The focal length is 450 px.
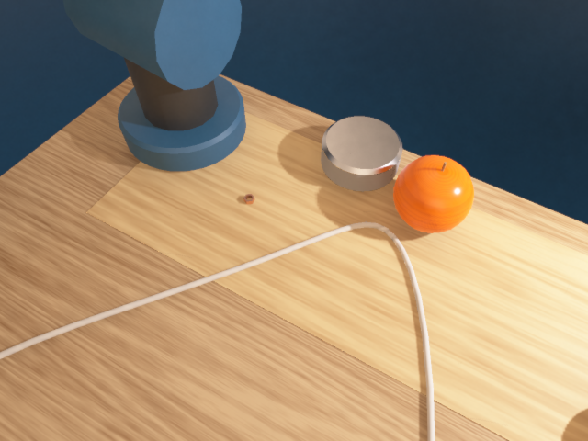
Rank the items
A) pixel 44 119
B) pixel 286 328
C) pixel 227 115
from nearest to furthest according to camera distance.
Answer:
pixel 286 328, pixel 227 115, pixel 44 119

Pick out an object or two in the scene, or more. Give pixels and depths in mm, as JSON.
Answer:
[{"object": "can", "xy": [360, 153], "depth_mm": 458}]

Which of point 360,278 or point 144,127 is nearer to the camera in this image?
point 360,278

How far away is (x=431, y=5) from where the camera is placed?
2.014 meters

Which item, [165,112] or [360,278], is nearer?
[360,278]

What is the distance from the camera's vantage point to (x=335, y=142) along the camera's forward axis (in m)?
0.467

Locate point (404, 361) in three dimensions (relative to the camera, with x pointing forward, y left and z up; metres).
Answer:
(0.371, -0.092, -0.117)

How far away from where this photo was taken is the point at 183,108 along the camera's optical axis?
45.4 centimetres

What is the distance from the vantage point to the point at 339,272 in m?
0.419

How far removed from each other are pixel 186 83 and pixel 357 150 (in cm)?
17.6

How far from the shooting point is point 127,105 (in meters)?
0.499

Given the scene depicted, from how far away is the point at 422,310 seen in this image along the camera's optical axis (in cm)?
39.1

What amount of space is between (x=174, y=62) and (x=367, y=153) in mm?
201

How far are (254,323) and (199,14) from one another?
0.863 ft

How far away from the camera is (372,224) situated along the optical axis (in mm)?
444

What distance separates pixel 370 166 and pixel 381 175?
0.63 inches

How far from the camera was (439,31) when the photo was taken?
189.4cm

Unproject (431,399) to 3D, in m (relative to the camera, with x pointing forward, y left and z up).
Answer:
(0.348, -0.108, -0.140)
